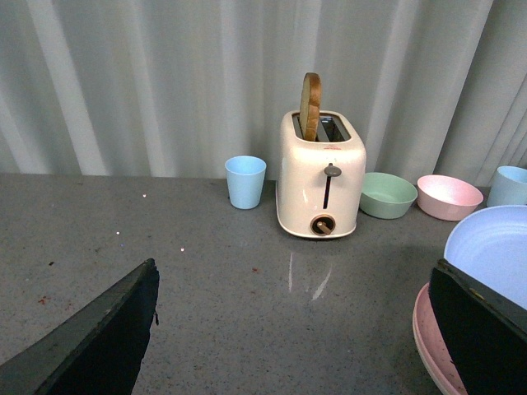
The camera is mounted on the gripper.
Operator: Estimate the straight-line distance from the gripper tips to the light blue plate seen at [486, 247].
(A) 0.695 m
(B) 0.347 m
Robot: (B)
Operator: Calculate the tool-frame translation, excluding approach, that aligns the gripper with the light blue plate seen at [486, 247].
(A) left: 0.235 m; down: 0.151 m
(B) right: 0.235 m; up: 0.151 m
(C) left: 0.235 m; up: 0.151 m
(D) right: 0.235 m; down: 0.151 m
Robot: (D)
